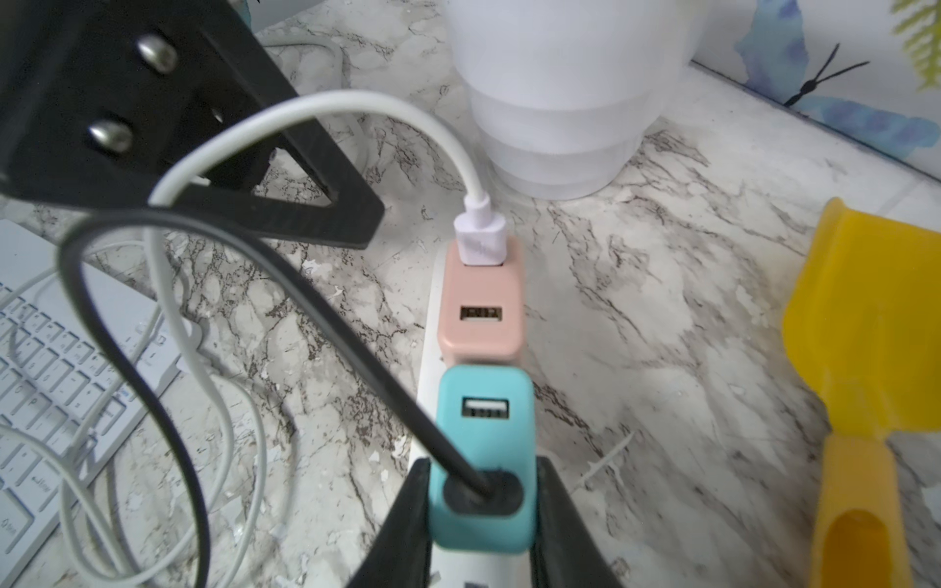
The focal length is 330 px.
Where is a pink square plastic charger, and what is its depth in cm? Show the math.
Pixel: (481, 315)
Edge pixels: (442, 302), (524, 301)
Apparent size = √((524 − 442)² + (302 − 301)²) = 82 px
Physical size ≈ 2.5 cm
Distance = focal length × physical size / apparent size = 330 × 2.5 / 82 = 10.1 cm
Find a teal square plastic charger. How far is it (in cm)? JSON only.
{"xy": [483, 422], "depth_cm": 8.0}
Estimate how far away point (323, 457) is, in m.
0.154
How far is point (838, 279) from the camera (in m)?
0.149
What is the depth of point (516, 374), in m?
0.086
